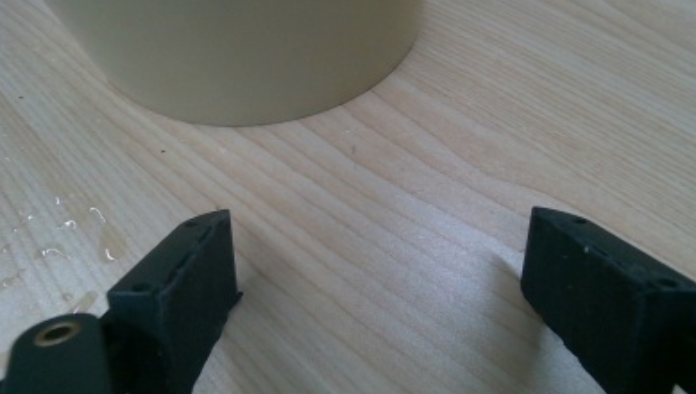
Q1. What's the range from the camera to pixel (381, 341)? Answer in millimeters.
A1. 95 mm

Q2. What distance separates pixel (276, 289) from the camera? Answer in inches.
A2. 4.0 in

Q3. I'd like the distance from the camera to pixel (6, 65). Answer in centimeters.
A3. 14.4 cm

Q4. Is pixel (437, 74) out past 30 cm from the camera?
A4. no

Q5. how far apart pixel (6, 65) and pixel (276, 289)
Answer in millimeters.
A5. 138 mm

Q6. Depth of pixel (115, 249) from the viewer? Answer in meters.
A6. 0.107 m

